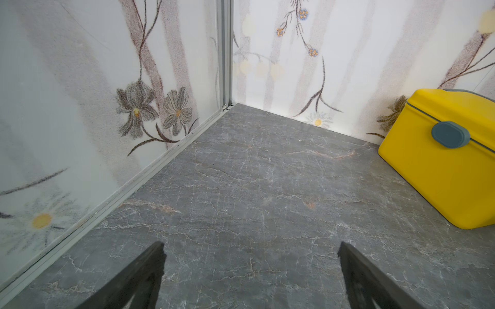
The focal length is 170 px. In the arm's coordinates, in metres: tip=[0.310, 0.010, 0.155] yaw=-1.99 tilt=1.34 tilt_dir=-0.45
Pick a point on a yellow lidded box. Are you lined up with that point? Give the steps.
Yellow lidded box: pixel (441, 160)
Where the gripper would land if lowered vertically: below the image
Gap right in the image: about 0.343 m
Gap up in the image: about 0.183 m
Image right, in the arm's axes = (cos(yaw), sin(yaw)) = (cos(-1.99), sin(-1.99)) = (-0.407, -0.913)
Image up, in the arm's axes = (-sin(yaw), cos(yaw)) = (0.913, -0.407)
Move = gap right * image right + gap up * image up = 0.343 * (-0.407, -0.913) + 0.183 * (0.913, -0.407) = (0.027, -0.388) m
Goal = tip + move = (0.310, 0.010) + (0.027, -0.388) = (0.337, -0.378) m
Length of the move = sqrt(0.027^2 + (-0.388)^2) = 0.389 m
Lined up (within 0.02 m)? 0.389 >= 0.02, so no
